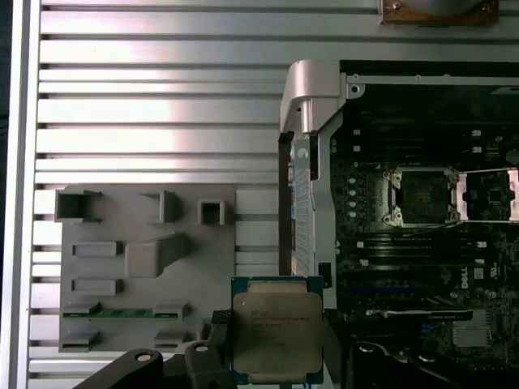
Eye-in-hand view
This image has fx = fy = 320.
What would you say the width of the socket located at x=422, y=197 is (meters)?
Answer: About 0.059 meters
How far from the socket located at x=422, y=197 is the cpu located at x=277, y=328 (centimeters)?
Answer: About 31.9 centimeters
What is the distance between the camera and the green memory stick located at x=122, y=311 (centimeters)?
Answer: About 39.3 centimeters
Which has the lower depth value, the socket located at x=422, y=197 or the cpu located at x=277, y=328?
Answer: The cpu
